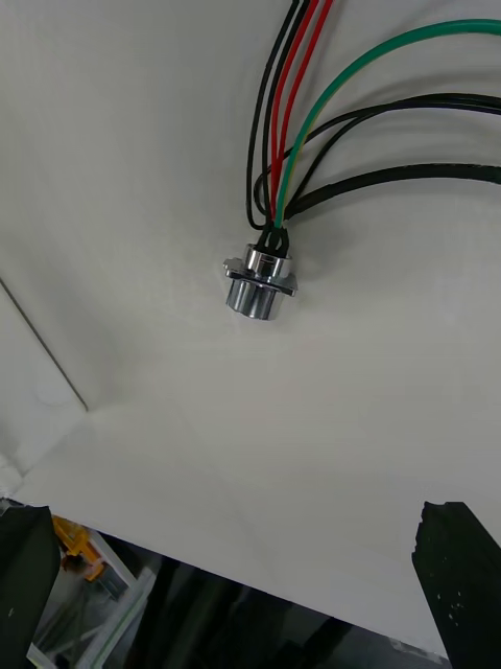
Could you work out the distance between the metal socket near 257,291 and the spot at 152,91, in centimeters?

Around 10.7 cm

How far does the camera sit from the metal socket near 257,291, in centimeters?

Around 19.2 cm

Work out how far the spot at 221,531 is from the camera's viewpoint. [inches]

Around 15.5 in

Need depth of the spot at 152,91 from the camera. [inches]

Around 7.6 in

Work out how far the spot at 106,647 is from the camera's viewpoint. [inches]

Around 81.2 in

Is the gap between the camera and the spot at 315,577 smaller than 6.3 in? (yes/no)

No

